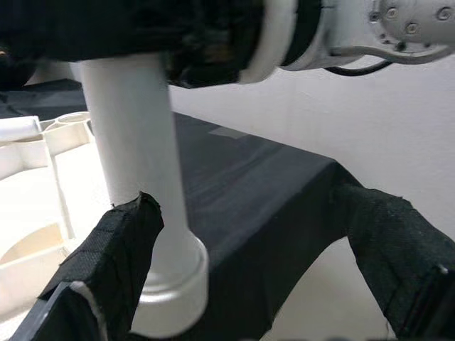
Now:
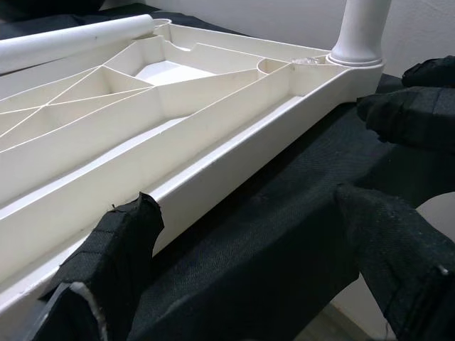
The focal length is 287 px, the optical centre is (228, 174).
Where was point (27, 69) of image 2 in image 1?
out of view
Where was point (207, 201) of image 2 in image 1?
hidden
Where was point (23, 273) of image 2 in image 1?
out of view
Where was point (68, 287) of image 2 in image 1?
on the gripper
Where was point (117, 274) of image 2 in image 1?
on the gripper
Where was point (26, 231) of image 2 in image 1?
out of view
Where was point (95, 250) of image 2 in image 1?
on the gripper
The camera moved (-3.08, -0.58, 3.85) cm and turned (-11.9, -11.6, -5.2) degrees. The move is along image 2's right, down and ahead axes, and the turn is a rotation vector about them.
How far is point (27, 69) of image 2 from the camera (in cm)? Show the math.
In image 1: out of view, so can't triangulate
Depth ≈ 29.5 cm
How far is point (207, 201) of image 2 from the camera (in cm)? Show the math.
In image 1: hidden, so can't triangulate
Depth ≈ 15.9 cm
